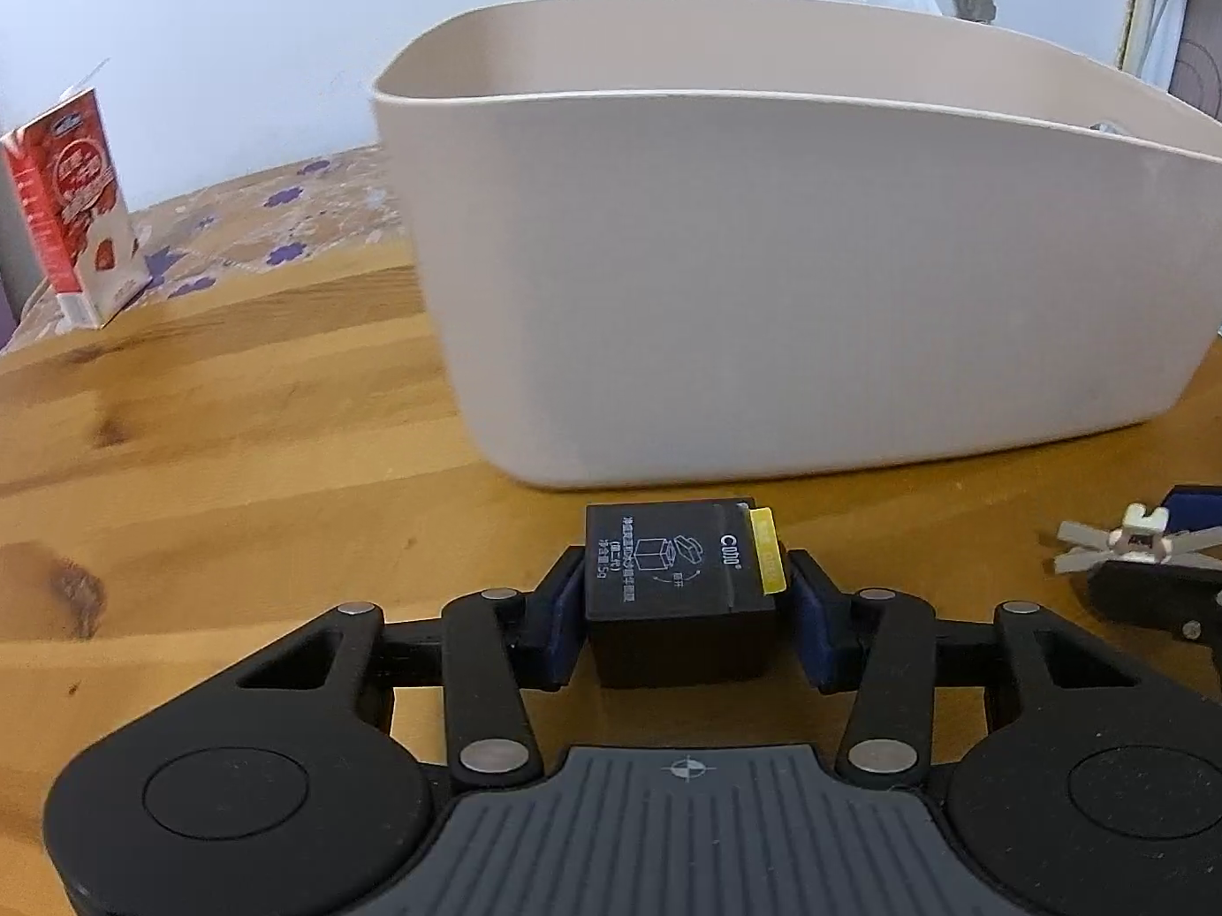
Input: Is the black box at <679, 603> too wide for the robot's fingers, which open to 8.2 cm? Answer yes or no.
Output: no
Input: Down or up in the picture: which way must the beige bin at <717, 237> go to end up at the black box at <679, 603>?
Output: down
